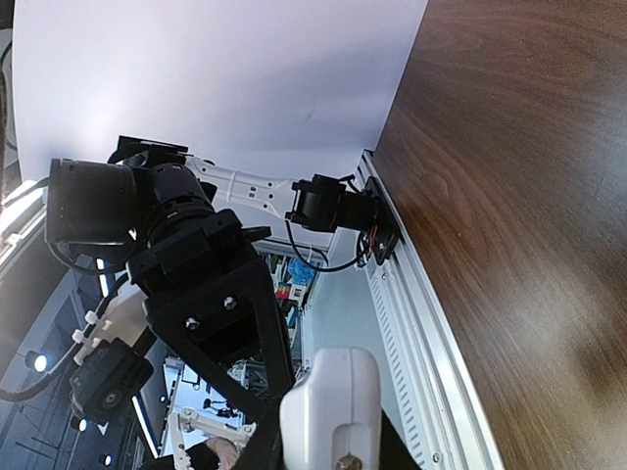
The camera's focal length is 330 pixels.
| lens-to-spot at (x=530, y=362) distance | 200mm |
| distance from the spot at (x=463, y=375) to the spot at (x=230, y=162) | 629mm |
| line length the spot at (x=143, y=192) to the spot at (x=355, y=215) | 377mm |
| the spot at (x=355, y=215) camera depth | 541mm |
